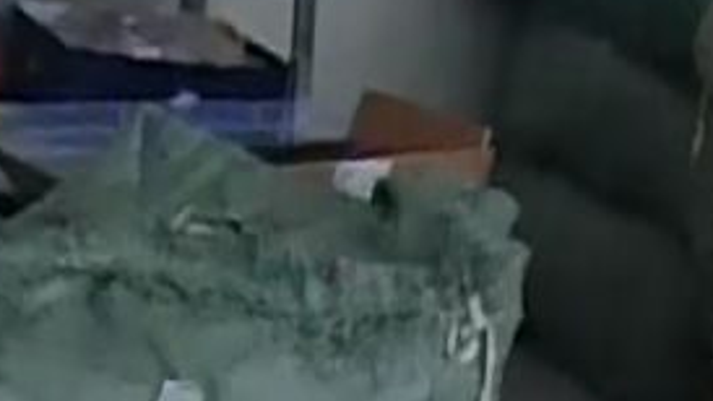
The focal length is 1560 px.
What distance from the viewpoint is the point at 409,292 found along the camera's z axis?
1.328 meters

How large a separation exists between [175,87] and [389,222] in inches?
22.41

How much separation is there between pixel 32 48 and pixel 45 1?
10.9cm

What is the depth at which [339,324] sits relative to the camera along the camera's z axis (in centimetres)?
131.5

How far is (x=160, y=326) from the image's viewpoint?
133.3 cm

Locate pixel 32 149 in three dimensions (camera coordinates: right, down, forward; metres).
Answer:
(-0.369, -0.057, 1.860)

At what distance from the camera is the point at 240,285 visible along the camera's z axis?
1.327 metres

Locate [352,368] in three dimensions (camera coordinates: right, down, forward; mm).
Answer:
(-3, 140, 1311)

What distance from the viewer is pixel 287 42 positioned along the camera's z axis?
211.2cm

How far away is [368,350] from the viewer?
4.299 ft

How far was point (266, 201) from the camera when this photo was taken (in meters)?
1.464

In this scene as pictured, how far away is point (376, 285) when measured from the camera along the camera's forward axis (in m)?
1.334

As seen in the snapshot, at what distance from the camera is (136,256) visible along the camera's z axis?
1374mm

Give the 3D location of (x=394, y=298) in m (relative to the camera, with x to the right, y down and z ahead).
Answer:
(0.032, 0.083, 1.330)

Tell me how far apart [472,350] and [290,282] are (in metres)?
0.165

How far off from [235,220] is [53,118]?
431 millimetres

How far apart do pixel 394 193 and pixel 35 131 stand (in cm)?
58.2
